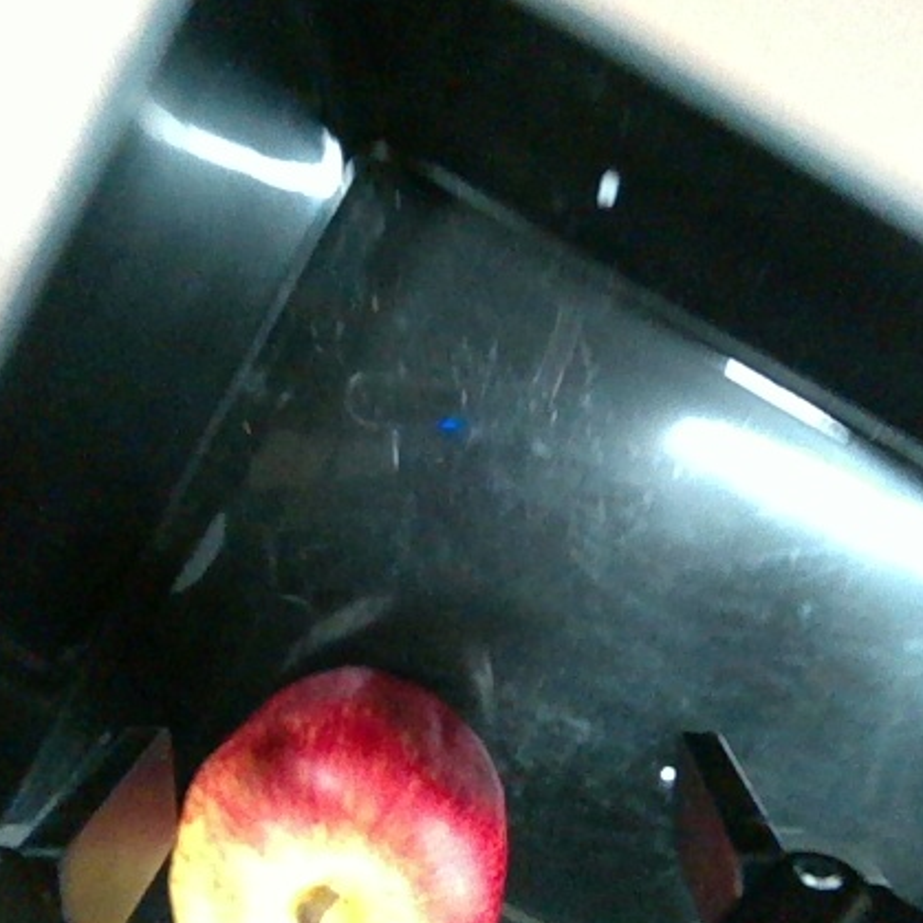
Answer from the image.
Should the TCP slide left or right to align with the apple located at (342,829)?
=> Left, that's it.
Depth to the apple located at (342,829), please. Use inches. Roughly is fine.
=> Somewhere near 6 inches.
